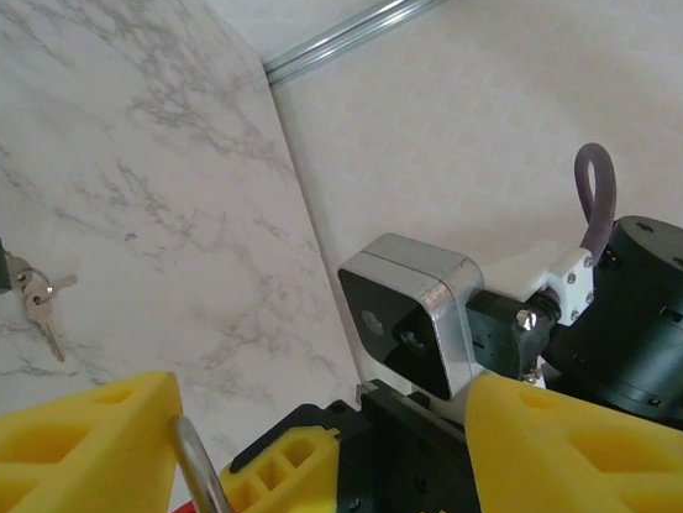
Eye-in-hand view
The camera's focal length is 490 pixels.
what depth is the spot at pixel (152, 166) at
(Unit: inches) Return JSON.
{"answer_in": 15.7}
does the spot at pixel (258, 385) sit further than 9 inches away from the lens
Return JSON.
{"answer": true}
I'm checking: the spot at pixel (206, 3) further than 12 inches from the camera? Return JSON.
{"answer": true}
how far is the spot at pixel (164, 177) from the spot at pixel (152, 166) in real life
(Unit: inches) Return JSON.
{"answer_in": 0.6}
As seen in the photo, which lies farther from the camera: the spot at pixel (164, 177) or the spot at pixel (373, 451)? Return JSON.
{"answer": "spot at pixel (164, 177)"}
Along the viewing direction, how far away is the spot at pixel (182, 371)? (Unit: inches) Return JSON.
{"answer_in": 13.5}
Find the distance between the spot at pixel (235, 383) and the camera. (Unit: inches) Return JSON.
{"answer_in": 15.8}
